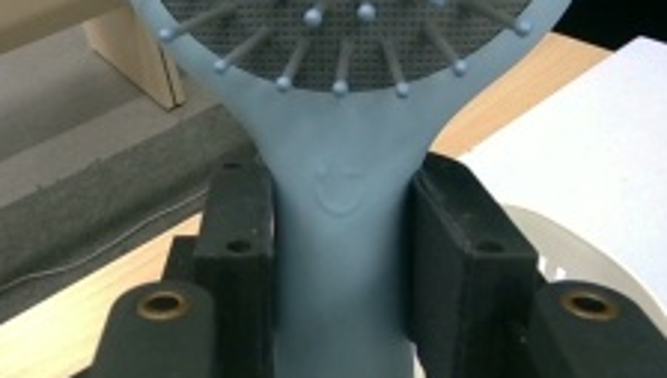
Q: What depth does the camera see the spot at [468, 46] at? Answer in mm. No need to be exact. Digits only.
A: 87
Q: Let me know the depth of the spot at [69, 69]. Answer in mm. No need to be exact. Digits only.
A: 2067
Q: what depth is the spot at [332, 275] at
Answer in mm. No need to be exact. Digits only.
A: 94
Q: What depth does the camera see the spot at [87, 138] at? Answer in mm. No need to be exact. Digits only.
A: 1750
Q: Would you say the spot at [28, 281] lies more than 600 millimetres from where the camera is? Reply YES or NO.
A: YES.
